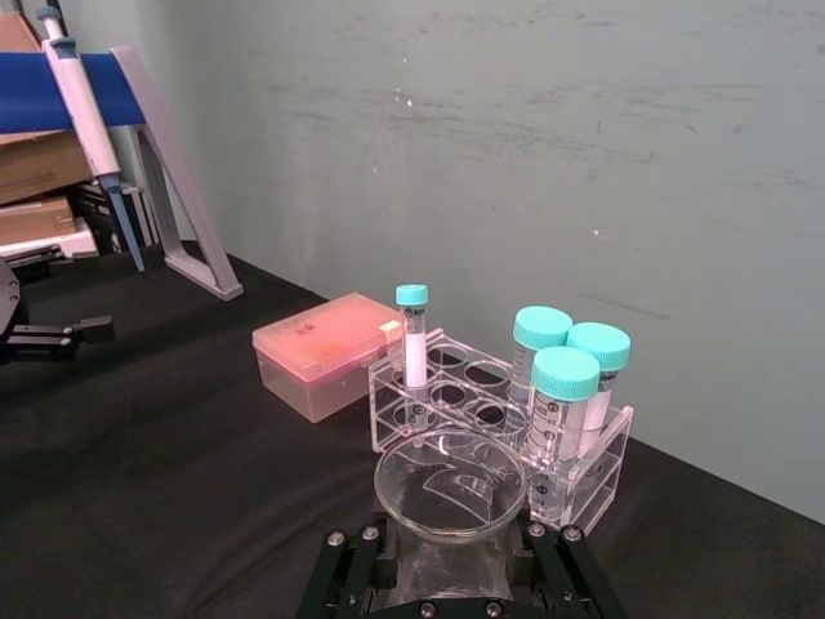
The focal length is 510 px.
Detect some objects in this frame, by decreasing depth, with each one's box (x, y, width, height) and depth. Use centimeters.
1. brown cardboard box: [0, 196, 76, 49]; 160.9 cm
2. brown cardboard box: [0, 13, 92, 191]; 159.2 cm
3. pipette stand: [111, 46, 131, 254]; 55.4 cm
4. pink plastic box: [253, 293, 148, 130]; 39.4 cm
5. centrifuge tube with teal cap: [396, 284, 33, 148]; 33.5 cm
6. centrifuge tube with teal cap: [508, 306, 66, 99]; 29.8 cm
7. centrifuge tube with teal cap: [567, 322, 65, 133]; 27.6 cm
8. centrifuge tube with teal cap: [521, 347, 80, 174]; 25.1 cm

